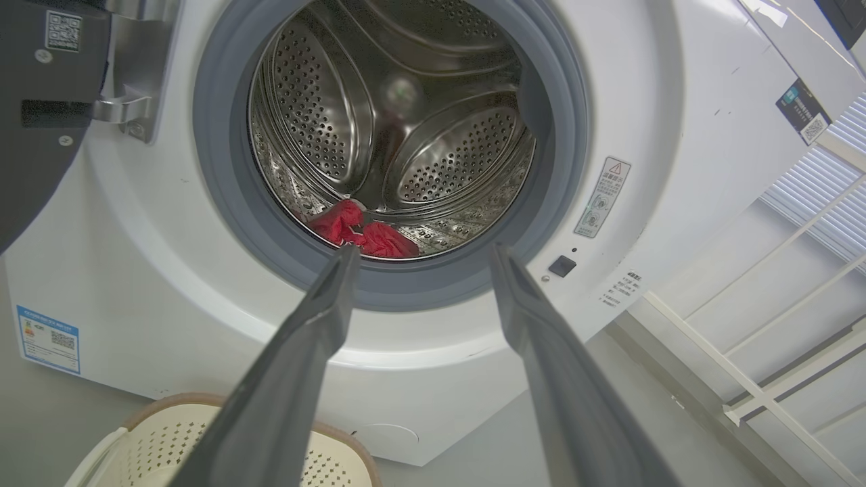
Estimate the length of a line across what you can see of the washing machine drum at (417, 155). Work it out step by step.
Actual span ≈ 33.4 cm
Endpoints: (199, 155), (582, 155)
Span in the image = 582 - 199 = 383 px
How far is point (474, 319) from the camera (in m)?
0.41
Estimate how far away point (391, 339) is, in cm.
41.4
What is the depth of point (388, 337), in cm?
41.4
